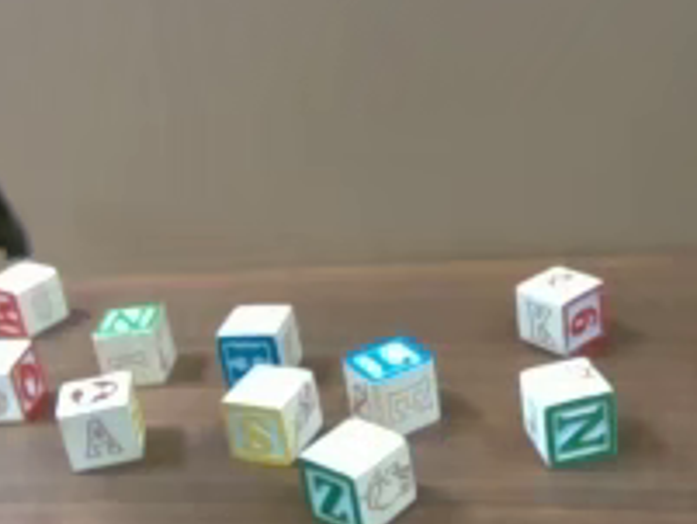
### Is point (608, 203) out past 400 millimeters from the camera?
yes

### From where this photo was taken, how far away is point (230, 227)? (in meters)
0.678

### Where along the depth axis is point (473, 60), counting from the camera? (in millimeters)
603

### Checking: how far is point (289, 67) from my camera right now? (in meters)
0.629

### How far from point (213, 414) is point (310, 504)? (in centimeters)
10.4

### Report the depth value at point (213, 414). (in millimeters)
523

